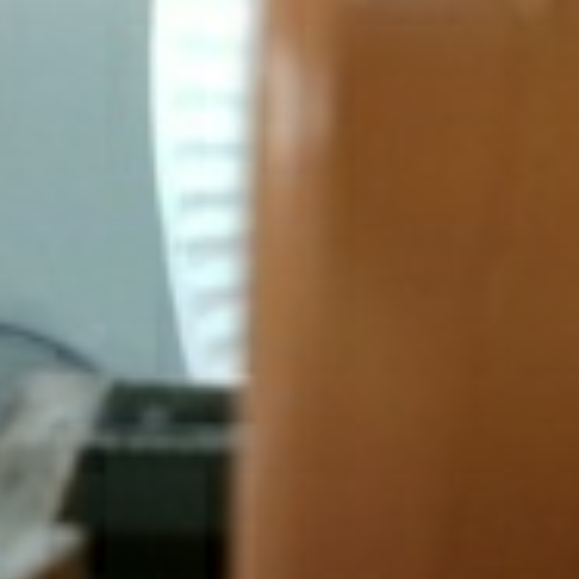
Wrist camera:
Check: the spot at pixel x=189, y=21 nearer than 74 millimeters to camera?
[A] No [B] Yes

A

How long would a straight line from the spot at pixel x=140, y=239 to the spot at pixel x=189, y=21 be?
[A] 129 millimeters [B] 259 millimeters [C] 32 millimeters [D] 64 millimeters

D

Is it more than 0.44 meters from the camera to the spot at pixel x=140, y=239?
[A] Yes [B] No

B

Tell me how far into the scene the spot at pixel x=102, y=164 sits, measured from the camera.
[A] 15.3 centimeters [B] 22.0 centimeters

B

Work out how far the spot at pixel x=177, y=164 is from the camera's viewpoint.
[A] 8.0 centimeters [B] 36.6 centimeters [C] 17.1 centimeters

C

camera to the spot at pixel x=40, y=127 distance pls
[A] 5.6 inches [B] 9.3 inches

B

